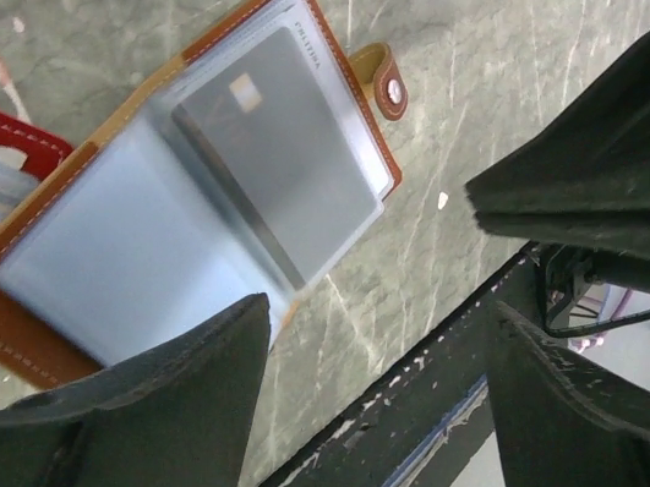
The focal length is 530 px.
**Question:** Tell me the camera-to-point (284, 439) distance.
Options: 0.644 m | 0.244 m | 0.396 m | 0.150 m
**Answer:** 0.244 m

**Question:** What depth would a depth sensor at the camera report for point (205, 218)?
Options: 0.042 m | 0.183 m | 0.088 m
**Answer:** 0.183 m

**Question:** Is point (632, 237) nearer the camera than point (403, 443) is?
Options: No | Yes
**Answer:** Yes

